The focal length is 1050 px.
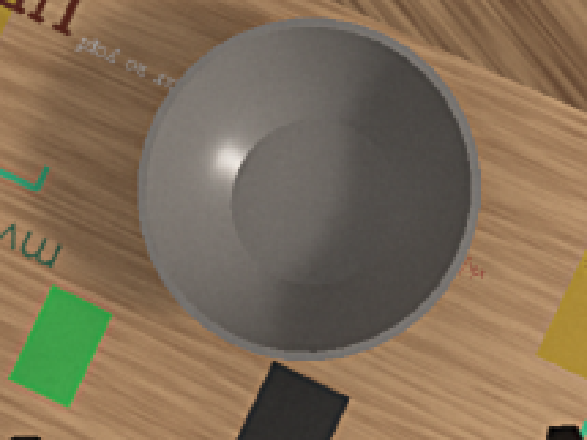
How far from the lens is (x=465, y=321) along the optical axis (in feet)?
1.191

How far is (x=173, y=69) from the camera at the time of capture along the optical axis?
15.17 inches

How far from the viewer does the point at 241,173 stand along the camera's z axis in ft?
1.226

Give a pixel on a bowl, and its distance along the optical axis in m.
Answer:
(309, 189), 0.370 m

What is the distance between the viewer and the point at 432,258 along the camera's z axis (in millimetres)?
347

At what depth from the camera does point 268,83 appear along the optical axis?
0.366 metres

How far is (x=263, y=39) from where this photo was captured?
35.1 cm

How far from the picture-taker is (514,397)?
0.358 meters

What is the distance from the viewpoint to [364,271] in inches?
14.32
